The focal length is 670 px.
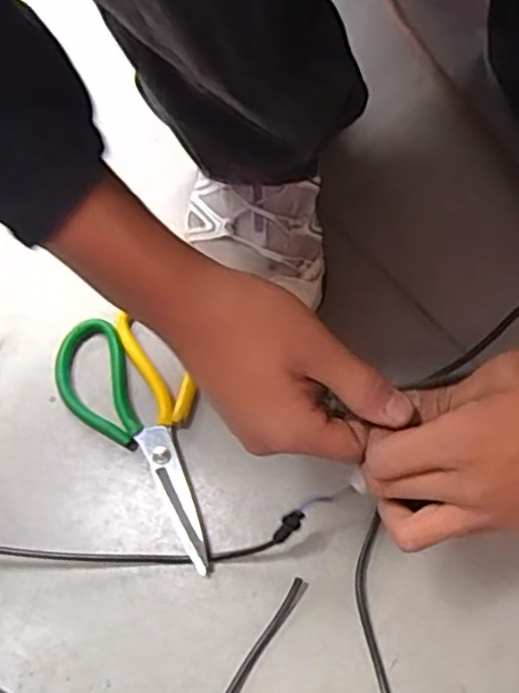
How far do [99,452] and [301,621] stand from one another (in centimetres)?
19.2

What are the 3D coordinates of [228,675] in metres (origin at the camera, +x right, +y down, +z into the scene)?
(-0.021, 0.214, 0.411)

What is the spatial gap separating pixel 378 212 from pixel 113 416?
263 millimetres

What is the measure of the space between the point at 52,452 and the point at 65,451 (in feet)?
0.033

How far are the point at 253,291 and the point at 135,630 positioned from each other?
26.3cm

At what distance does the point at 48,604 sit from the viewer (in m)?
0.454

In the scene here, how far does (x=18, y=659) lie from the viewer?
441mm

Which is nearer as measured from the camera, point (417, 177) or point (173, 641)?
point (173, 641)

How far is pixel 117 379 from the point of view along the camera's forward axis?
0.511 meters

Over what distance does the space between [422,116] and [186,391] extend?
1.007ft

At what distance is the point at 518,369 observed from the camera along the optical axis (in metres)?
0.302

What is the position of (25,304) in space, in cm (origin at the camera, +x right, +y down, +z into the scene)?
(-18.2, -2.9, 55.9)

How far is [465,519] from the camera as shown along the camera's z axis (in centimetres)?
31.7

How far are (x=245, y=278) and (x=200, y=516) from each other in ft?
0.695

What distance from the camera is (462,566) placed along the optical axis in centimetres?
41.9

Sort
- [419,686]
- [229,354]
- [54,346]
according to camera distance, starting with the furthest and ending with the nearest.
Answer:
[54,346], [419,686], [229,354]

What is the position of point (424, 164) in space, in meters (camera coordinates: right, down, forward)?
(0.137, -0.145, 0.569)

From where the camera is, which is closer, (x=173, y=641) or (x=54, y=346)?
(x=173, y=641)

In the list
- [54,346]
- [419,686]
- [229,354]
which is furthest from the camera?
[54,346]

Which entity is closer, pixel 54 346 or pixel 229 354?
pixel 229 354

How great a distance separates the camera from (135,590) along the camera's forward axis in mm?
449

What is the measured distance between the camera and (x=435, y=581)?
1.371ft

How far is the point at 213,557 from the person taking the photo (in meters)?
0.444
